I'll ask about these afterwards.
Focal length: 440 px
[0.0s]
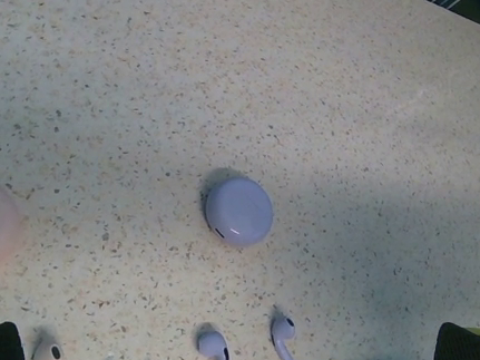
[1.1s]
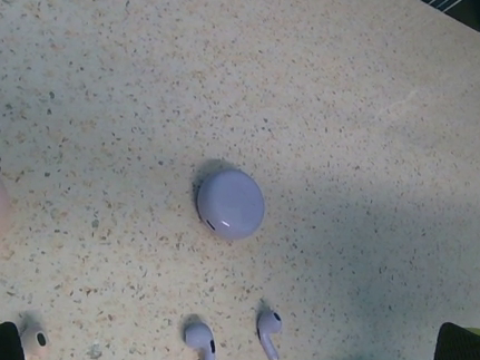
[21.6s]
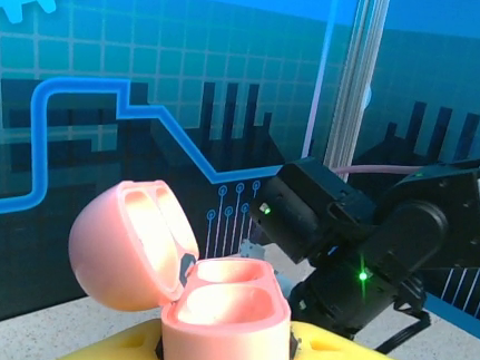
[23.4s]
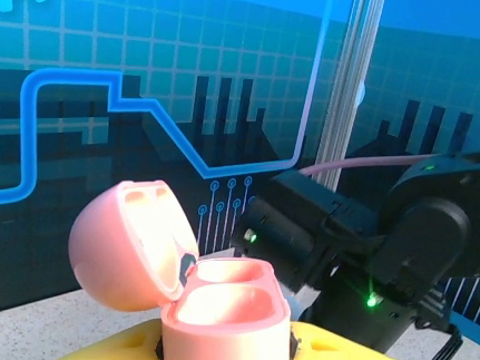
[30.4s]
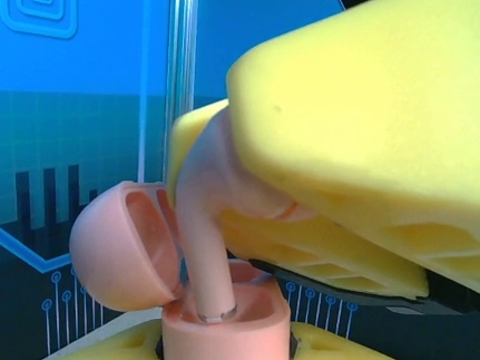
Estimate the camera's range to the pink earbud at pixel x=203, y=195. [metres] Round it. ~0.06 m.
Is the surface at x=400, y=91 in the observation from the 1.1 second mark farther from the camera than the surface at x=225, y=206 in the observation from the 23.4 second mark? Nope.
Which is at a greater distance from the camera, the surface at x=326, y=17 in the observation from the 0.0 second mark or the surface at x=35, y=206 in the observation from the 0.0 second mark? The surface at x=326, y=17 in the observation from the 0.0 second mark.
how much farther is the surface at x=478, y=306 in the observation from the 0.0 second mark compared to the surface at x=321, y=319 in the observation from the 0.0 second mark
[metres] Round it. ~0.11 m.
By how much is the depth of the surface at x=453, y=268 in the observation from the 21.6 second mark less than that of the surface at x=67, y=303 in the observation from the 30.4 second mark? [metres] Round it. 0.41 m.
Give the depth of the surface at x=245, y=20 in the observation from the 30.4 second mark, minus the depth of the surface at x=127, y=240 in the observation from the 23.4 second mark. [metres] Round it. 0.67 m.
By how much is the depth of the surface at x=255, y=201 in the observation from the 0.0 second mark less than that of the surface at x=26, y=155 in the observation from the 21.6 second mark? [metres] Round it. 0.18 m.
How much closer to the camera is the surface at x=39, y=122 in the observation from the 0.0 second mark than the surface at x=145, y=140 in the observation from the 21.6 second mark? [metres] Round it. 0.31 m.
